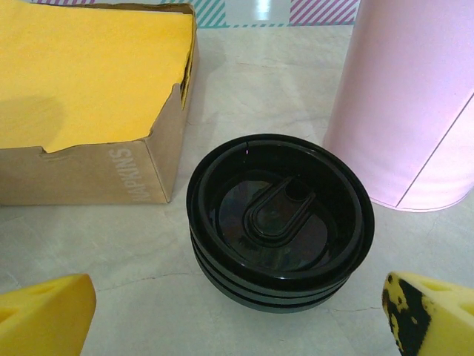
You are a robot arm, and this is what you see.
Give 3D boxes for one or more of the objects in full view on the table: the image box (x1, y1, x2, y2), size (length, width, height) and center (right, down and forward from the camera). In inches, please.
black plastic lid: [196, 139, 363, 280], [3.0, 3.0, 2.0], [0.8, 1.0, 6.2] in

